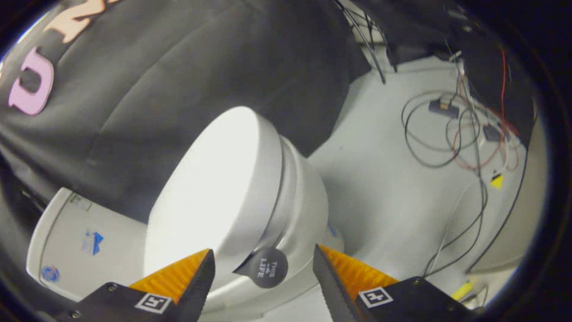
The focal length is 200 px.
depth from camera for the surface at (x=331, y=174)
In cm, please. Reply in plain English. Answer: The photo places the surface at (x=331, y=174) at a depth of 60.4 centimeters.
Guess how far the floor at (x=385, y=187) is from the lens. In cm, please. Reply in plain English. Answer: The distance between the camera and the floor at (x=385, y=187) comes out to 45.8 centimeters.
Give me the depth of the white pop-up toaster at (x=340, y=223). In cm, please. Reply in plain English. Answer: I can't tell, because I don't see any white pop-up toaster.
